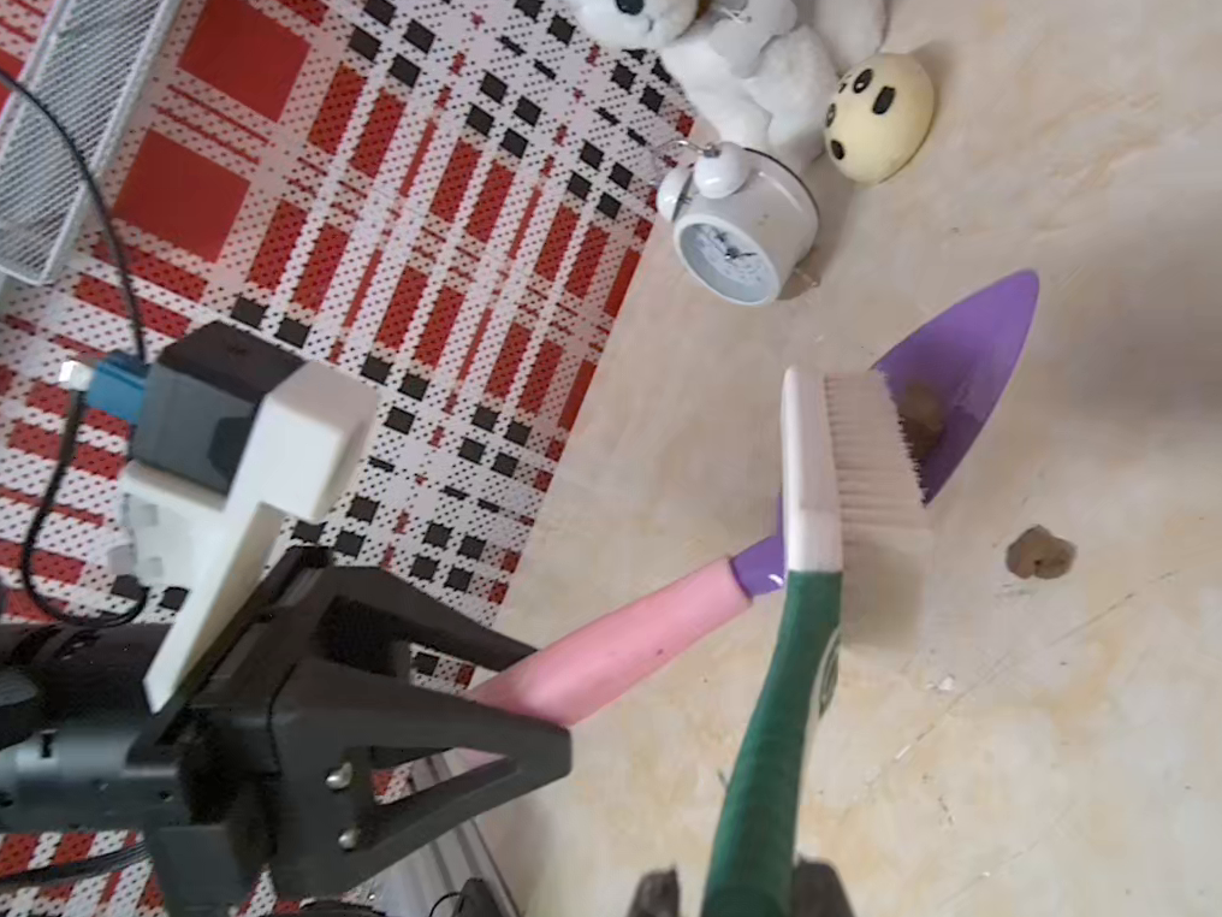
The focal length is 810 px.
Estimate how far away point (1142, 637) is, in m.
0.276
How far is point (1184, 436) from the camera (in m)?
0.288
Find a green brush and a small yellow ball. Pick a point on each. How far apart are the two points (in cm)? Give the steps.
Green brush: pixel (855, 500), depth ≈ 16.5 cm
Small yellow ball: pixel (879, 113), depth ≈ 45.6 cm
Difference in the image plane ≈ 20.4 cm
Depth difference = 45.6 - 16.5 = 29.1 cm
Straight-line distance = √(difference in the image plane² + depth difference²) = √(20.4² + 29.1²) = 35.5 cm
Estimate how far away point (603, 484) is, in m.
0.656
